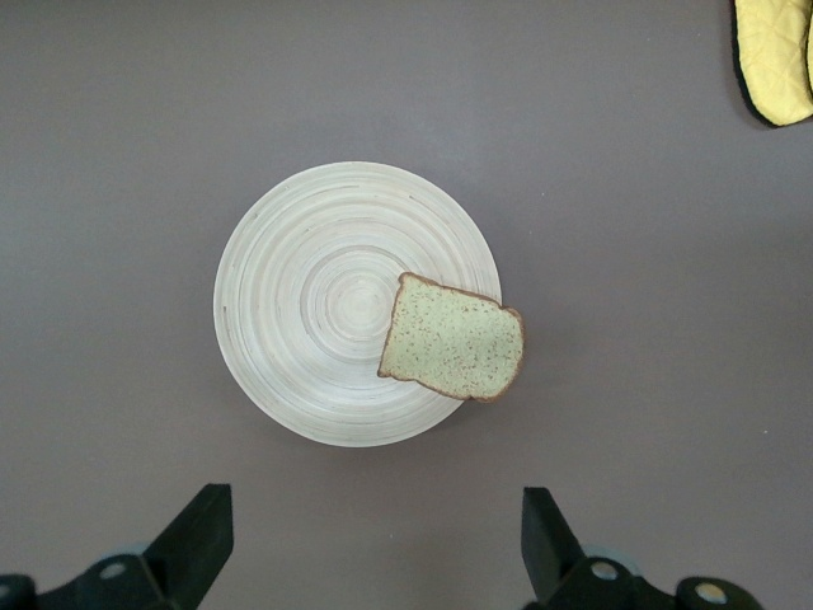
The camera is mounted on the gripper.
**Is the bread at [455, 342] positioned less than 100 mm from the arm's fingertips? Yes or no?**
no

**Along the tool's pointing axis, how far past the tip is the plate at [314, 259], in mm? No need to be exact.**
about 372 mm

**Check whether the plate lies right of the TCP. Yes or no?**
no

**Estimate the vertical offset, in the gripper frame, from the end-effector axis to the plate. Use mm. No need to be exact.**
84 mm up

